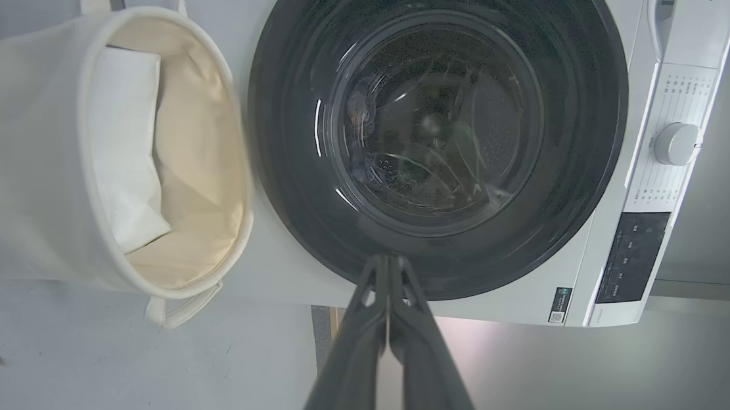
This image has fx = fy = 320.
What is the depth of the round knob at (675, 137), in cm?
43.2
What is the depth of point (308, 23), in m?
0.399
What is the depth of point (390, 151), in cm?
49.4
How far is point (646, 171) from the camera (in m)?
0.438
